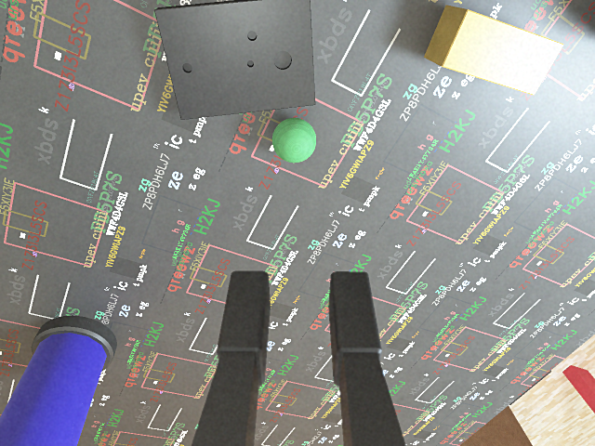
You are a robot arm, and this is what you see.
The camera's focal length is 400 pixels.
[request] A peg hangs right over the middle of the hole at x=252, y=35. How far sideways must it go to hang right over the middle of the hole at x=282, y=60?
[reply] ~3.0 cm
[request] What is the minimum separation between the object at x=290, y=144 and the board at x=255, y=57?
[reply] ~1.0 cm
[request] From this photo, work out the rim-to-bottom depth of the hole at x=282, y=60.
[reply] ~0.5 cm
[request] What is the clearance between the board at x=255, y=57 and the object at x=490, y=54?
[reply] ~10.1 cm
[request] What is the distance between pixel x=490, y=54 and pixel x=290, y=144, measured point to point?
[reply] ~17.5 cm
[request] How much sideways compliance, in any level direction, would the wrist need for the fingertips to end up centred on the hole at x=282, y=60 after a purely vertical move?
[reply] ~1.9 cm
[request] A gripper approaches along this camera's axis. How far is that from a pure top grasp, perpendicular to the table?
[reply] ~34 deg
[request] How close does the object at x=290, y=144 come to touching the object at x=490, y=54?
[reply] ~11.4 cm
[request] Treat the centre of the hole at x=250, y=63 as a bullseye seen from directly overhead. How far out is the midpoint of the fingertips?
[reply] ~0.8 cm
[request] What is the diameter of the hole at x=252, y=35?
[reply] ~0.7 cm
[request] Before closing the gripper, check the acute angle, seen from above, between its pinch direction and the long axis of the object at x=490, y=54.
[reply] ~16 deg
